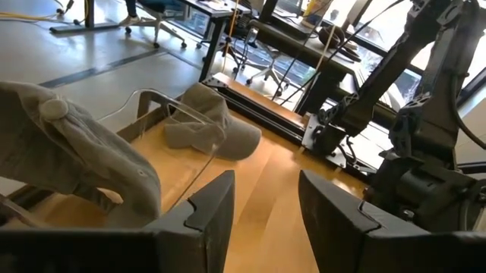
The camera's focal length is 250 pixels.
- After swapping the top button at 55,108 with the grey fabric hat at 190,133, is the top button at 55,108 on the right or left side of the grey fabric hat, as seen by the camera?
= right
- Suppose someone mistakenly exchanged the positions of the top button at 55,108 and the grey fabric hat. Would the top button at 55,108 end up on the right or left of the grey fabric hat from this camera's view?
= right
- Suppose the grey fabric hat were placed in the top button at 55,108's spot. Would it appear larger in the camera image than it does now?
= yes
